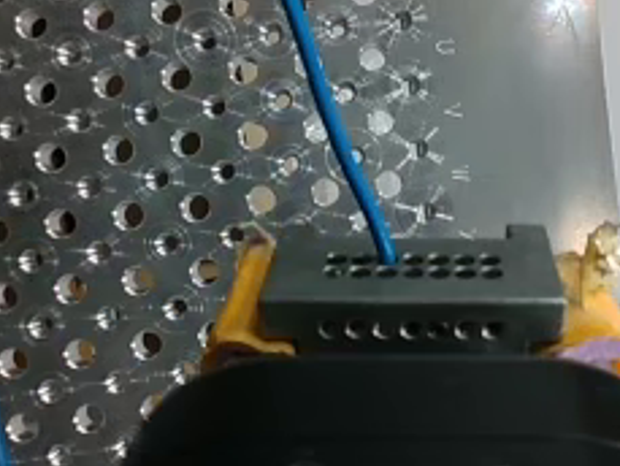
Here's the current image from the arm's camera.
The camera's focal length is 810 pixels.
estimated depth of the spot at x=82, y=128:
10.1 inches
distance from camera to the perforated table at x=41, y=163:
10.1 inches
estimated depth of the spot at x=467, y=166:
9.9 inches
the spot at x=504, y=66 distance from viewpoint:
9.8 inches
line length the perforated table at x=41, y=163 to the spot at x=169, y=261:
1.9 inches
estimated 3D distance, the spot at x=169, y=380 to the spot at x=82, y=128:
3.2 inches
